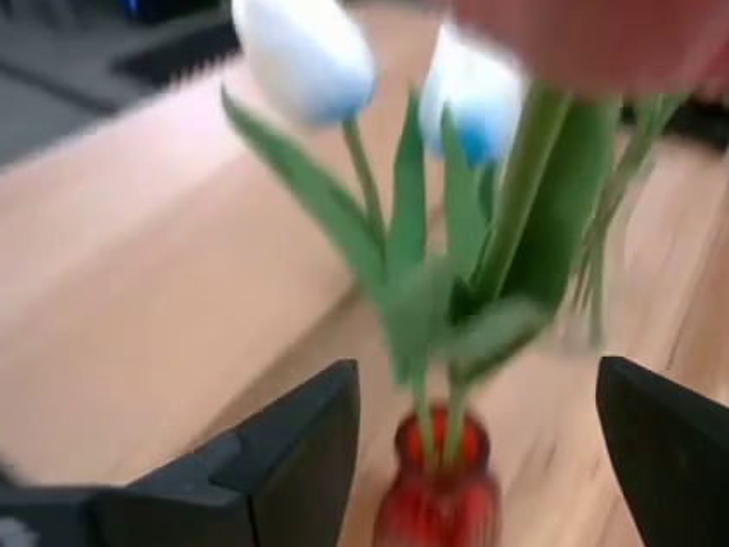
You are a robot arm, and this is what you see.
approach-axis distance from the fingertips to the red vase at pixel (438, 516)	9.1 centimeters.
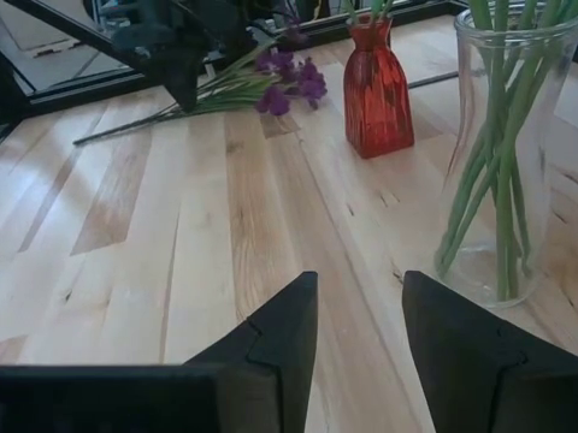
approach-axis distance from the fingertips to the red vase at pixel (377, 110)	25.3 centimeters.
